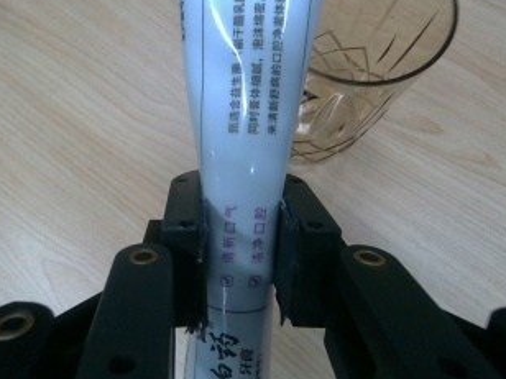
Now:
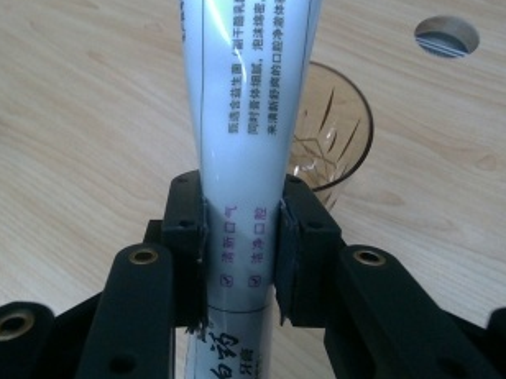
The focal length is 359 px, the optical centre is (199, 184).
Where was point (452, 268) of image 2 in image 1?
[483, 202]
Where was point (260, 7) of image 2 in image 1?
moved
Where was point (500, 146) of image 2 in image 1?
out of view
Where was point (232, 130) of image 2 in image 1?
moved
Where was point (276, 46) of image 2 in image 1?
moved
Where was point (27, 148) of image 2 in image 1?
[29, 36]
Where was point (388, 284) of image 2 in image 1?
on the gripper
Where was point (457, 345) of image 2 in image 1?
on the gripper
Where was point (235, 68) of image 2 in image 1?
moved
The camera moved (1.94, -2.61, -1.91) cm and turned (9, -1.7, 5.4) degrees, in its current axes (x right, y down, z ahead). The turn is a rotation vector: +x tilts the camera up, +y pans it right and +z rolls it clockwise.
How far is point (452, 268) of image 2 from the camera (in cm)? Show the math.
Match in image 1: (483, 202)
Lens distortion: small
With the camera's turn undone = (483, 202) rotated by (-9, 1.7, -5.4) degrees = (508, 232)
Shift in x = 508 − 452 = 56 px
Pixels from centre = 508 − 199 = 309 px
Depth = (focal length × move right − pixels from centre × move ahead) ÷ shift = (359 × 1.94 − 309 × (-1.91)) ÷ 56 = (696.46 − (-590.19)) ÷ 56 = 1286.65 ÷ 56 = 23.0 cm
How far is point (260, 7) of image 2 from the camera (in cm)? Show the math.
Match in image 1: it moved, so can't triangulate
Depth ≈ 6.9 cm
